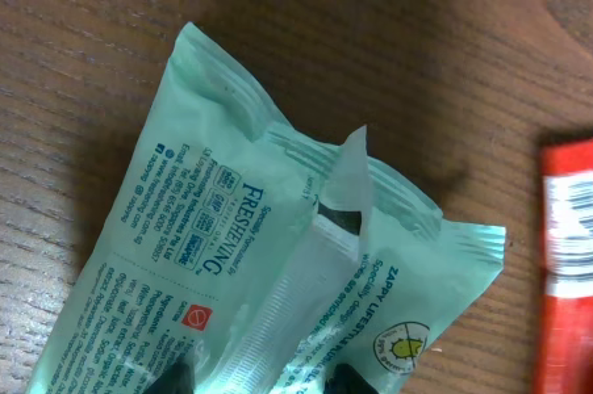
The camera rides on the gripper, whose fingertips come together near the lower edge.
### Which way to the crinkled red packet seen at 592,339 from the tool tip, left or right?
right

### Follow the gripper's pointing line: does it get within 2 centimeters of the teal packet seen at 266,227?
nope

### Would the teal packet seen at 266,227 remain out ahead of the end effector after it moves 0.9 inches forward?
nope

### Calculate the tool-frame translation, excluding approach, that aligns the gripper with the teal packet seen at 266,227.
right by 3 millimeters, then up by 35 millimeters

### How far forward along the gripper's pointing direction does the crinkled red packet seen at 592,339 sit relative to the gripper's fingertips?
26 millimeters

